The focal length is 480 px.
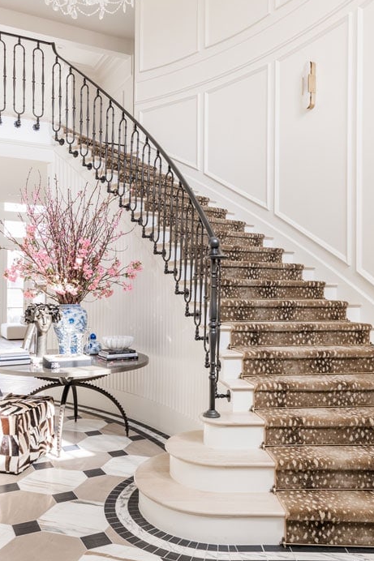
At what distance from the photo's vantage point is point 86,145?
5374 mm

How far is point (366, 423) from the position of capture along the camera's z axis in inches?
110

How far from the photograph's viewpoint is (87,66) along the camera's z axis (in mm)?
9589

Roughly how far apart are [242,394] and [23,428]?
1486mm

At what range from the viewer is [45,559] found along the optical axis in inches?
83.6

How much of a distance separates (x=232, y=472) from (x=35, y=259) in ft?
7.47

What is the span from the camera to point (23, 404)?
3.32 m

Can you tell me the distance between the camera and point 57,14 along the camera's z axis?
24.5 ft

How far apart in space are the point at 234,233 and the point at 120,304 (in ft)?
4.39

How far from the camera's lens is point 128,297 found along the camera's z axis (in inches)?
183

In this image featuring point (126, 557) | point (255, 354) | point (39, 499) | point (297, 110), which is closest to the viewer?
point (126, 557)

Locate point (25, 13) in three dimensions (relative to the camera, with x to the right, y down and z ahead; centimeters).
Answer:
(-247, -409, 740)

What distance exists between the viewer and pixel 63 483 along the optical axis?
9.78ft

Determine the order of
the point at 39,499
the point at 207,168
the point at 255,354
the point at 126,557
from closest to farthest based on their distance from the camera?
the point at 126,557
the point at 39,499
the point at 255,354
the point at 207,168

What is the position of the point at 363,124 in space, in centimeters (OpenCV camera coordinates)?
(147, -130, 414)

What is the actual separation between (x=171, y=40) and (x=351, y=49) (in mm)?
2989

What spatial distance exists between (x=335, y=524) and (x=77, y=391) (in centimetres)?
334

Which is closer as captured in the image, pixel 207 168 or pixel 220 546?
pixel 220 546

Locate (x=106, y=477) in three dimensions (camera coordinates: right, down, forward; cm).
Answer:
(-52, 128, 310)

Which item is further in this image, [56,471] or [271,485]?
[56,471]

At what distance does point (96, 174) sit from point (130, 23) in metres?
4.23

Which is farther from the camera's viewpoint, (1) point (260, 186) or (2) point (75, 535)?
(1) point (260, 186)

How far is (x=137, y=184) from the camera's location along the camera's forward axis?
4994mm
